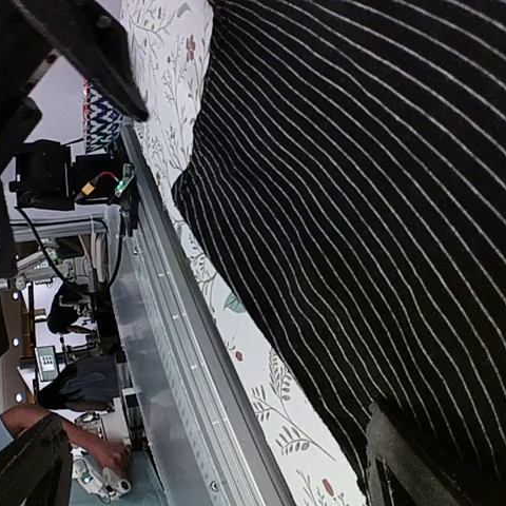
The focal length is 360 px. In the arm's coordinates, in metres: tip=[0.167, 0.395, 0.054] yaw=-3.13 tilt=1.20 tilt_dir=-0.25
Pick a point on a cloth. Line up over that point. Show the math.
Cloth: pixel (363, 189)
Going straight down, the gripper lands at: (327, 399)
Offset right in the picture ≈ 0.008 m
Offset up in the picture ≈ 0.068 m
Picture right, in the arm's axes = (cos(yaw), sin(yaw)) = (cos(-3.13), sin(-3.13)) = (-1.000, -0.012)
Picture up, in the arm's axes = (-sin(yaw), cos(yaw)) = (0.012, -1.000)
Move = offset right * picture right + offset up * picture up = 0.008 * (-1.000, -0.012) + 0.068 * (0.012, -1.000) = (-0.007, -0.068) m
Target = tip + move = (0.167, 0.395) + (-0.007, -0.068) = (0.160, 0.327) m
Length of the move = sqrt((-0.007)^2 + (-0.068)^2) = 0.068 m
Lined up already (within 0.02 m)? 0.068 >= 0.02, so no
